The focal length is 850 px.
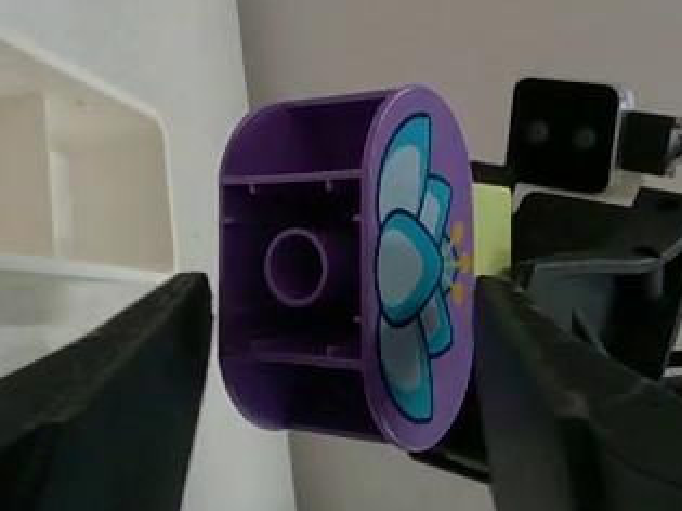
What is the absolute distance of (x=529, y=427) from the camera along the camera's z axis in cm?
10.7

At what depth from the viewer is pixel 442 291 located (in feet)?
0.51

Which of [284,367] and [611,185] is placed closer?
[284,367]

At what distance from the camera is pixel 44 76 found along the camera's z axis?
0.38m

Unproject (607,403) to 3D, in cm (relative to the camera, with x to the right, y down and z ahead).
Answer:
(2.8, 1.5, 8.7)

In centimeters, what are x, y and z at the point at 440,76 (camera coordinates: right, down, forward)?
(10.3, -18.5, 86.2)

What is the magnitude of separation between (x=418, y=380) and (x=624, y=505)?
78 mm

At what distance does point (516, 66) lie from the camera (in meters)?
0.84

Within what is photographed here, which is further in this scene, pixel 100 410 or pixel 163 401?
pixel 163 401

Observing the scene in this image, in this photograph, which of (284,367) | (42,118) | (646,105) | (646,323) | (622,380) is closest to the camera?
(622,380)

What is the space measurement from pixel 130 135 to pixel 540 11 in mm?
522

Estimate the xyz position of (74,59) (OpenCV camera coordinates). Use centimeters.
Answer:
(-16.2, -12.0, 51.8)

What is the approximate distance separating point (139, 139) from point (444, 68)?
0.46 m

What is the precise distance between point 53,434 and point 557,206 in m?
0.23

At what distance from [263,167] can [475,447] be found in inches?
5.09

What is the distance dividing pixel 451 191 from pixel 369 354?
43 millimetres

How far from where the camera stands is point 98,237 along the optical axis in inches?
18.69

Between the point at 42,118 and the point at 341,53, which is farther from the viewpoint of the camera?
the point at 341,53

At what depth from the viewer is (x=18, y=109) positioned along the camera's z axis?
401 millimetres

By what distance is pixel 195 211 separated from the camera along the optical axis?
0.68 metres

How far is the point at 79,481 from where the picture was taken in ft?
0.30

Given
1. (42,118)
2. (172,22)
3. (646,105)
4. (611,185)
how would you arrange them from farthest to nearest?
(646,105), (172,22), (42,118), (611,185)

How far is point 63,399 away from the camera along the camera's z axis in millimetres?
91
